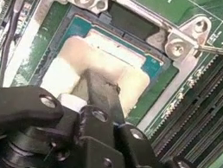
Operator: Estimate the camera's range to the cpu located at (121, 52). Give it in inches.
Robot: 6.0
Operator: How far is the spot at (125, 112) from where the picture was taken (inches)?
Robot: 6.5
Operator: Taking depth into account, what's the distance between the spot at (0, 65) and the cpu located at (121, 52) (inches)?
Robot: 2.2
Operator: How far from the camera would you say the spot at (222, 114) is (inches)?
Robot: 7.0
Operator: Quick one: depth of the spot at (0, 65) (inches)?
Robot: 6.1
Operator: Tell me the distance between the spot at (133, 87) and the spot at (222, 114). Give it in inches.
Robot: 2.0
Operator: Is it more than 10 inches from the camera to the spot at (37, 5)? Return a boolean.
Robot: False
